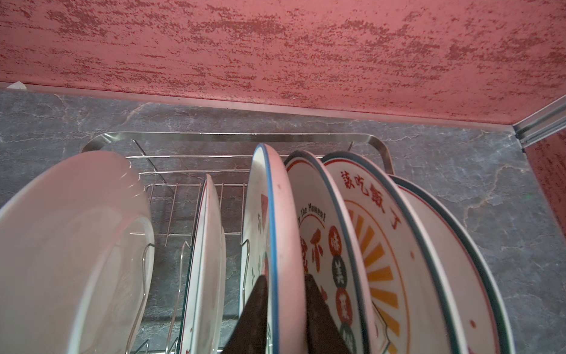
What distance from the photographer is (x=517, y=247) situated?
0.297m

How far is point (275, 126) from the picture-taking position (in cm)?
35.2

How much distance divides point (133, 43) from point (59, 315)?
13.14 inches

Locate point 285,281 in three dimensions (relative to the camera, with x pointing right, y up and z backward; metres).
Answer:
(0.001, -0.033, -0.070)

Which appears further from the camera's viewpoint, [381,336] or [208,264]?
[381,336]

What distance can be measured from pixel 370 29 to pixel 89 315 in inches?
14.18

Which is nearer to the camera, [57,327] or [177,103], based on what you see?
[57,327]

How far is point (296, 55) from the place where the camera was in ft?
0.965

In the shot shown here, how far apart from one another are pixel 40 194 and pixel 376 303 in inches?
7.51

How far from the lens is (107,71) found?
1.123 feet

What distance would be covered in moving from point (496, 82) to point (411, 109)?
0.381 ft

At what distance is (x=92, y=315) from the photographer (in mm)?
113

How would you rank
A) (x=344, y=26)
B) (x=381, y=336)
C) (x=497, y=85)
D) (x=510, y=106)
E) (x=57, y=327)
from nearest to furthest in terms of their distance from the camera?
(x=57, y=327)
(x=381, y=336)
(x=344, y=26)
(x=497, y=85)
(x=510, y=106)

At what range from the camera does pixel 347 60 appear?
0.978 ft

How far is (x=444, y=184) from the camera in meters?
0.328

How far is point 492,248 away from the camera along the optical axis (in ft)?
0.965

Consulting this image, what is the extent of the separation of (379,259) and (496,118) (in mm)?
476

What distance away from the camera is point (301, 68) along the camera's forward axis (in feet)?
1.028

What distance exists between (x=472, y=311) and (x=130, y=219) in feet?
0.722

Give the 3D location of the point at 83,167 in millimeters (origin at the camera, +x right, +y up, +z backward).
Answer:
(-119, 6, -120)

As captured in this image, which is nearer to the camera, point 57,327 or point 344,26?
point 57,327

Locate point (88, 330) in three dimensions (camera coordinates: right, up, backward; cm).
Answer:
(-10.5, -7.8, -11.0)

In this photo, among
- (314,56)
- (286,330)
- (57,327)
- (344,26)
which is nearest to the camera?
(286,330)
